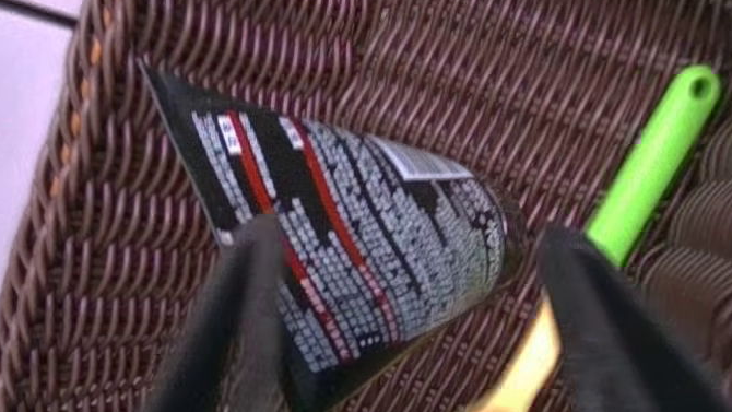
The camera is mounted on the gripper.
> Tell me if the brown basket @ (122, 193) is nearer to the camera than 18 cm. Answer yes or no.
no
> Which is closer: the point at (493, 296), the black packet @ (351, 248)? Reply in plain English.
The black packet @ (351, 248), by the look of it.
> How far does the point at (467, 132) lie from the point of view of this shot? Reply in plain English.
The point at (467, 132) sits about 25.1 cm away.
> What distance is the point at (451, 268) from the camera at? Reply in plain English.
I'd say 17.6 cm.
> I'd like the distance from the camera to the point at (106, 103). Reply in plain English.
Close to 20.4 cm.
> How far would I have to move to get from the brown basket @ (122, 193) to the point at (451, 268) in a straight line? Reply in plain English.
About 10.9 cm, straight-line.
